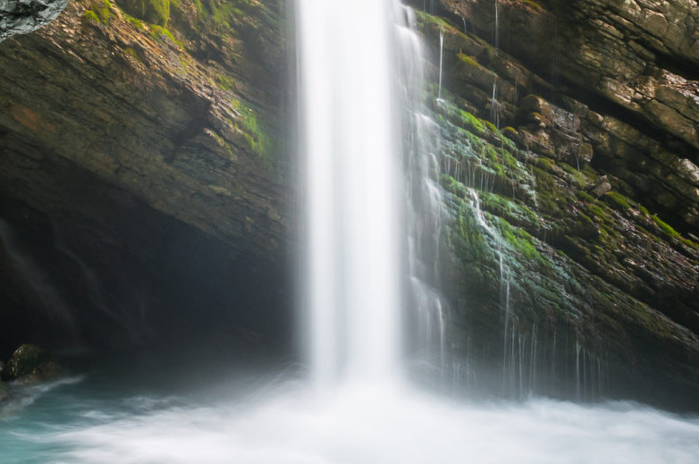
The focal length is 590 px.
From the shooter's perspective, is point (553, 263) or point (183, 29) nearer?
point (183, 29)

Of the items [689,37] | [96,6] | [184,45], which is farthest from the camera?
[689,37]

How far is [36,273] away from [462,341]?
8997 millimetres

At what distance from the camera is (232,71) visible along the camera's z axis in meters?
10.8

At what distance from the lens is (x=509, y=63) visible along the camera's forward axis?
41.0 feet

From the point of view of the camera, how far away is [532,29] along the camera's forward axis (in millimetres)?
12242

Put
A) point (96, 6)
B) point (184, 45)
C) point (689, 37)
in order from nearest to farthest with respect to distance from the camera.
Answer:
point (96, 6), point (184, 45), point (689, 37)

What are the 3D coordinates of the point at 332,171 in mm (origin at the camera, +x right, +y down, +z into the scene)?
(-402, -1257, 11912)

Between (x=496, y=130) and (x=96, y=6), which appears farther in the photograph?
(x=496, y=130)

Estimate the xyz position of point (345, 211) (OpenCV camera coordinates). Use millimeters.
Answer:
(-161, -453, 12083)

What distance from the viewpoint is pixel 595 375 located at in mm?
13214

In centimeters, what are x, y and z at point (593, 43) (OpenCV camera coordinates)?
(462, -372, 1203)

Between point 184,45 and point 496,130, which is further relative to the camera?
point 496,130

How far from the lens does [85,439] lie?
9.11 meters

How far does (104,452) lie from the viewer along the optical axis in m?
8.88

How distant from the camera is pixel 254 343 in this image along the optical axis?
13879mm

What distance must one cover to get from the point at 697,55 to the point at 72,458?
12.9m

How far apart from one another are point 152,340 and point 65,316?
83.3 inches

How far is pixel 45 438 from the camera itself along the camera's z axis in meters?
8.82

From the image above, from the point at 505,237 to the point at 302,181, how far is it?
4.02m

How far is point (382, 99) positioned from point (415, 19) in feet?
6.17

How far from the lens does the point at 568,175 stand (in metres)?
12.3

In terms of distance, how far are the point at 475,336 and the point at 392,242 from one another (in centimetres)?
256
